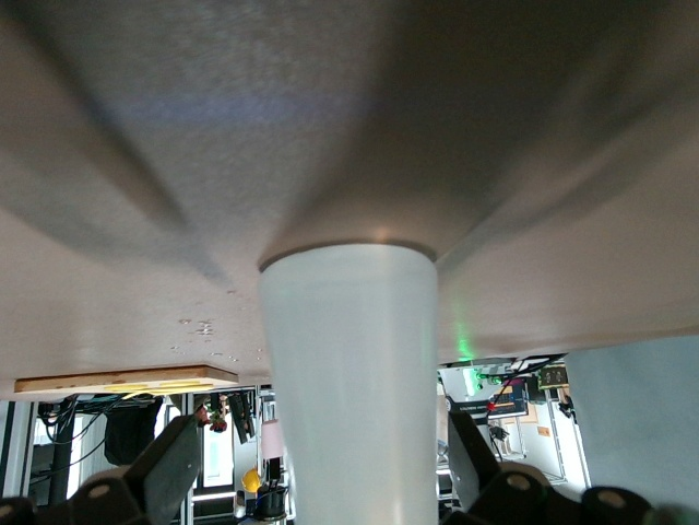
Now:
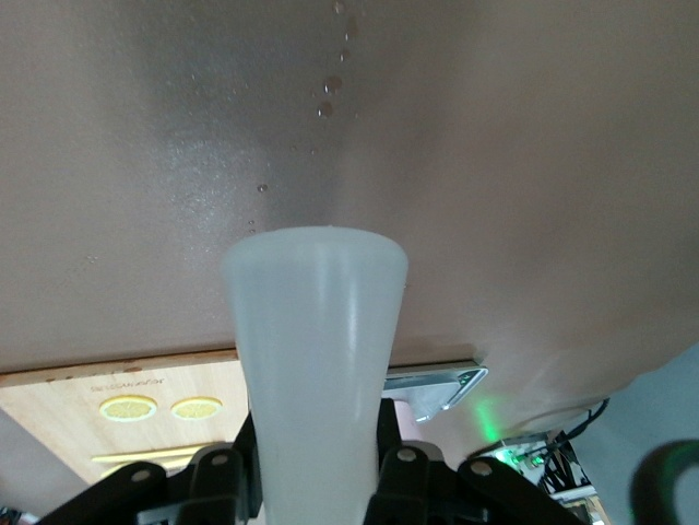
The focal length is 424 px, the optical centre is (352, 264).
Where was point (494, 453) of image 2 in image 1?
[461, 369]
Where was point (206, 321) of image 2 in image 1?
[167, 363]
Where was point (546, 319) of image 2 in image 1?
[483, 343]
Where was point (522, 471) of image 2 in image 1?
[483, 386]
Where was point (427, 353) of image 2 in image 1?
hidden
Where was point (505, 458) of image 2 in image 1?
[469, 375]
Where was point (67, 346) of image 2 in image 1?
[64, 372]
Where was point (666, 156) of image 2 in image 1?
[570, 314]
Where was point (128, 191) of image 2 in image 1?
[65, 354]
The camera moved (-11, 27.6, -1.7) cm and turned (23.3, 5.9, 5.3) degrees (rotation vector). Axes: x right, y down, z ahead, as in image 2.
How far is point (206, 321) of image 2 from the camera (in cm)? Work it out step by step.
In image 1: (167, 363)
Lens distortion: small
With the camera's turn undone = (167, 363) rotated by (-23.3, -5.9, -5.3) degrees = (84, 617)
Parallax in y = 617 − 321 = 296 px
Pixels from centre = 617 − 264 = 353 px
Depth = (focal length × move down − pixels from centre × move ahead) / parallax = (424 × 27.6 − 353 × (-1.7)) / 296 = (11702.4 − (-600.1)) / 296 = 12302.5 / 296 = 41.6 cm
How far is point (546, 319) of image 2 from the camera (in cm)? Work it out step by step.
In image 1: (483, 343)
Lens distortion: small
With the camera's turn undone = (483, 343) rotated by (-23.3, -5.9, -5.3) degrees = (471, 529)
Parallax in y = 529 − 319 = 210 px
Pixels from centre = 529 − 264 = 265 px
Depth = (focal length × move down − pixels from centre × move ahead) / parallax = (424 × 27.6 − 265 × (-1.7)) / 210 = (11702.4 − (-450.5)) / 210 = 12152.9 / 210 = 57.9 cm
